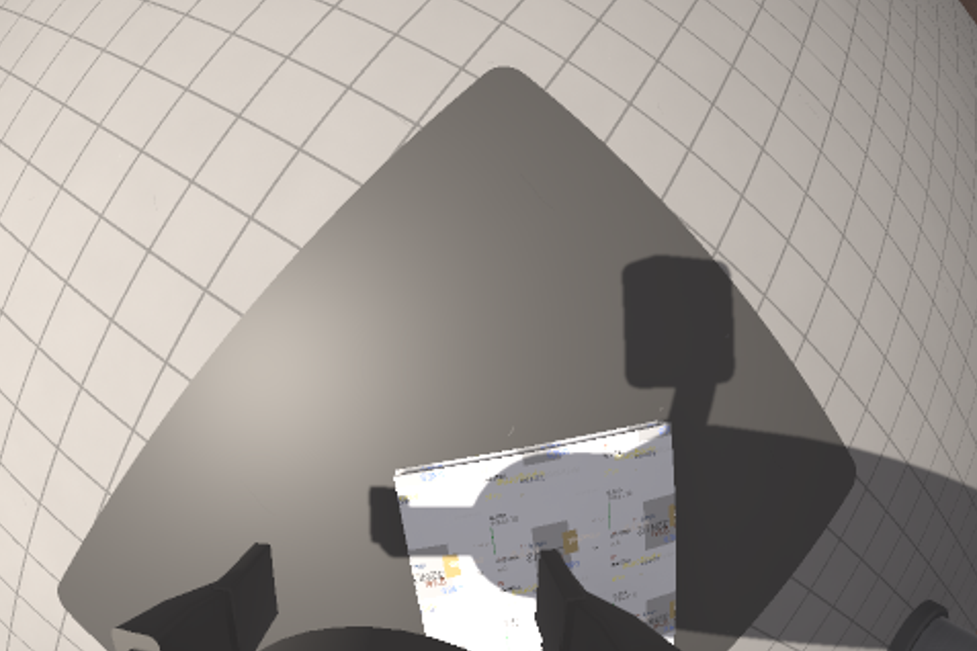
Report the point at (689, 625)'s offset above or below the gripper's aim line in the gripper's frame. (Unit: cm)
Offset is 8 centimeters down.

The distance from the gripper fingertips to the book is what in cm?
Distance is 9 centimeters.

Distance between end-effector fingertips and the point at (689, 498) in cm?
roughly 17 centimeters

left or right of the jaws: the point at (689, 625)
The answer is right.

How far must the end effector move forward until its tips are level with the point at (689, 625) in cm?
Around 9 centimeters forward.

